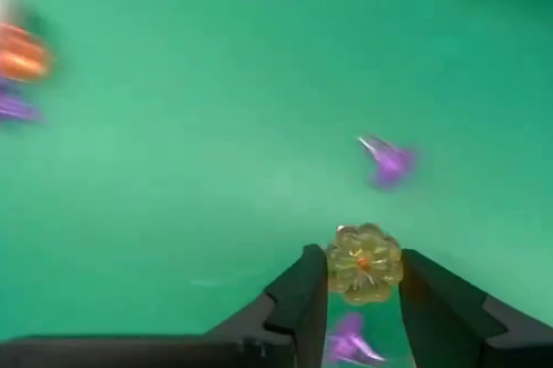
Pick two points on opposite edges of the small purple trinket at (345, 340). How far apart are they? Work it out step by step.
True size ~ 1.7 cm
Edge pixels: (336, 323), (359, 365)
Apparent size = sqrt((359 - 336)**2 + (365 - 323)**2) = 48 px
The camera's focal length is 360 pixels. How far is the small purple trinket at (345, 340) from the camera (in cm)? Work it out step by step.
Depth = focal length * true size / apparent size = 360 * 1.7 / 48 = 12.8 cm
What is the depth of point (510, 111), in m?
0.138
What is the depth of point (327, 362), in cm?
13.0
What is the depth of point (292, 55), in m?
0.150
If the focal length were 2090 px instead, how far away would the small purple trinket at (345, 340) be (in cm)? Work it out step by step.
Depth = focal length * true size / apparent size = 2090 * 1.7 / 48 = 74.0 cm
